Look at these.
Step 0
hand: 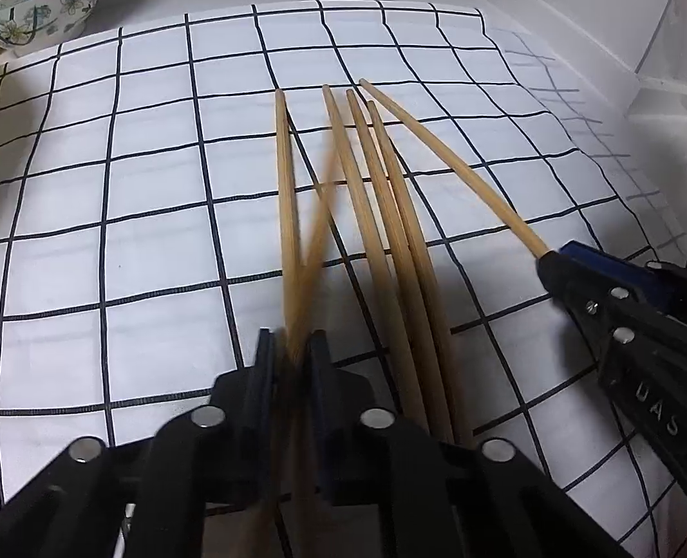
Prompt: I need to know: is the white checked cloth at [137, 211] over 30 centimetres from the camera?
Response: no

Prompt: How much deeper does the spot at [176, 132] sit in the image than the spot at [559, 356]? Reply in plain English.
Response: The camera's distance to the spot at [176, 132] is greater than its distance to the spot at [559, 356] by 2.7 centimetres.

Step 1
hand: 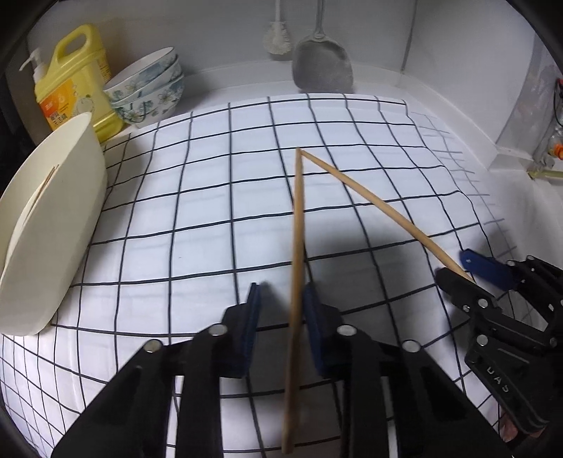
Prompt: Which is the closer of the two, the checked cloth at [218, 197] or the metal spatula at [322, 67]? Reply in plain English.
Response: In the depth comparison of the checked cloth at [218, 197] and the metal spatula at [322, 67], the closer one is the checked cloth.

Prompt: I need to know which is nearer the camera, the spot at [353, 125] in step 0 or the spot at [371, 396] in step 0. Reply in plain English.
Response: Of the spot at [353, 125] in step 0 and the spot at [371, 396] in step 0, the one in front from the camera's view is the spot at [371, 396] in step 0.

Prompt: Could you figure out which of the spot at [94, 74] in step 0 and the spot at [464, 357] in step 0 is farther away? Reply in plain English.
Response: From the camera's viewpoint, the farther of the spot at [94, 74] in step 0 and the spot at [464, 357] in step 0 is the spot at [94, 74] in step 0.

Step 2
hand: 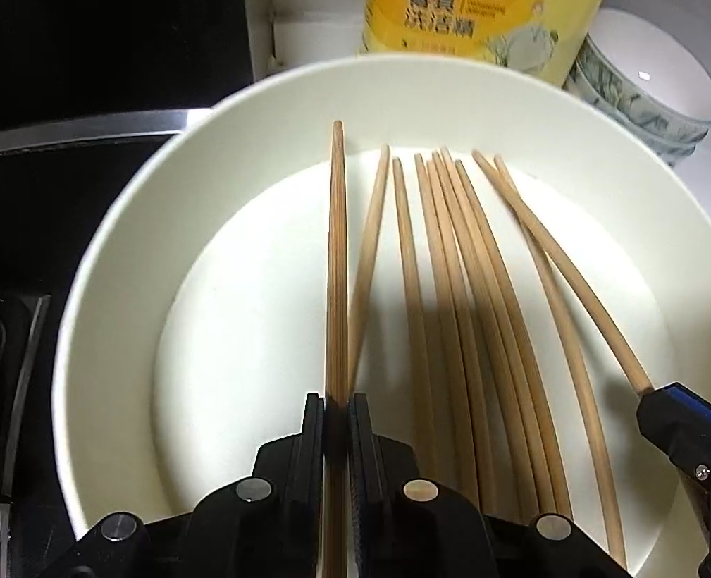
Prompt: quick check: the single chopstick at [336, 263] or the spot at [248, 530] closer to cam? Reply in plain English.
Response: Between the spot at [248, 530] and the single chopstick at [336, 263], the nearer to the camera turns out to be the spot at [248, 530].

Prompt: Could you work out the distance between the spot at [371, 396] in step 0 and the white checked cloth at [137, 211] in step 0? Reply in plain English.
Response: The spot at [371, 396] in step 0 and the white checked cloth at [137, 211] in step 0 are 12.3 centimetres apart.

